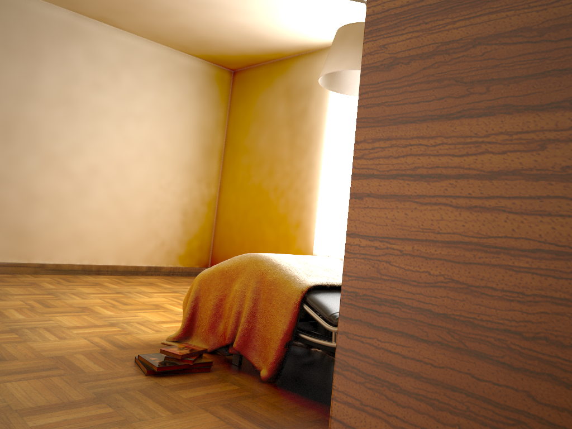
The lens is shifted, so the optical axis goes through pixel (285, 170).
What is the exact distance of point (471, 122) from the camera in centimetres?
21

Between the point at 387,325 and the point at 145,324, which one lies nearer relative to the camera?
the point at 387,325

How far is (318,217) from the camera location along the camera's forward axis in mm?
4540

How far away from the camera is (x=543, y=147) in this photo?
7.3 inches

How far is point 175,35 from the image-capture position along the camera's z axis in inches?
198

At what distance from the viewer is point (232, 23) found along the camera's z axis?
15.0 ft

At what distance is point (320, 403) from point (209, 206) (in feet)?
13.3

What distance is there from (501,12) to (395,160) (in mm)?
77

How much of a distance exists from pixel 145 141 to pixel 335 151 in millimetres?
2069

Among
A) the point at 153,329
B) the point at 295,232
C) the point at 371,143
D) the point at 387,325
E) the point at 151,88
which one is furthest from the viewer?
the point at 151,88

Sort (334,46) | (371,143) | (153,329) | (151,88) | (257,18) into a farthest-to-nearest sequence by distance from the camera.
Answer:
(151,88)
(257,18)
(153,329)
(334,46)
(371,143)

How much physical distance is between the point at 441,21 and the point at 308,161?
463 cm

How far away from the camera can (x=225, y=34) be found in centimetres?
487

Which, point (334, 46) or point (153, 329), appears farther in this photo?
point (153, 329)

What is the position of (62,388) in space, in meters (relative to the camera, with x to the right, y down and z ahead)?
(-0.79, 0.77, 1.74)

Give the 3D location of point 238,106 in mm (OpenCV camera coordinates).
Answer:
(-564, -746, 5831)

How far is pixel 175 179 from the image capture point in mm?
5449

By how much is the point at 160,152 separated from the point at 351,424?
5.30 m

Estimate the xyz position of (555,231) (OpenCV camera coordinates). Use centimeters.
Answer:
(10, 2, 18)

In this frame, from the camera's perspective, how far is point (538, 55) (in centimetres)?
19

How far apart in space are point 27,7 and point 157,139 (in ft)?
5.61

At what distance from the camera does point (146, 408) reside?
164cm

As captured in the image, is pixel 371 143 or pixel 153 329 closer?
pixel 371 143
